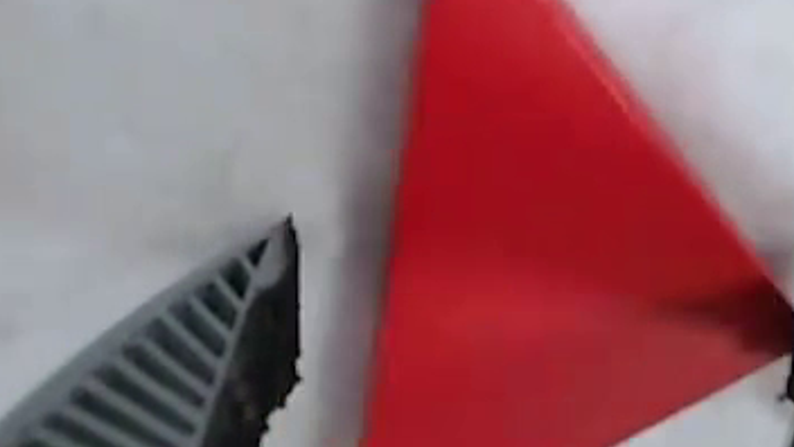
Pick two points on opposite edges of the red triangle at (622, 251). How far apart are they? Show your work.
Real span: about 4.2 cm
Edges: (399, 220), (765, 272)
Span in pixels = sqrt((765 - 399)^2 + (272 - 220)^2) = 370 px
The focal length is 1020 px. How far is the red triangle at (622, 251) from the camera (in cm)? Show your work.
Depth = focal length * real span / span in pixels = 1020 * 4.2 / 370 = 11.6 cm
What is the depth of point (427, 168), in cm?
11.3
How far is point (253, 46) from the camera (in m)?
0.114
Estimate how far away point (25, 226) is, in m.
0.125
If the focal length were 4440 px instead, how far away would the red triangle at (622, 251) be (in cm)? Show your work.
Depth = focal length * real span / span in pixels = 4440 * 4.2 / 370 = 50.4 cm
